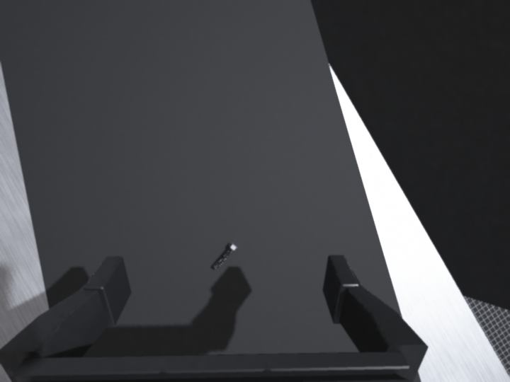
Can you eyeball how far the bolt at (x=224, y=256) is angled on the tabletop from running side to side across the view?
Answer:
roughly 49 degrees
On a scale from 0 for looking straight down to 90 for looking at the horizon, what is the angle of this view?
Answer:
roughly 8 degrees
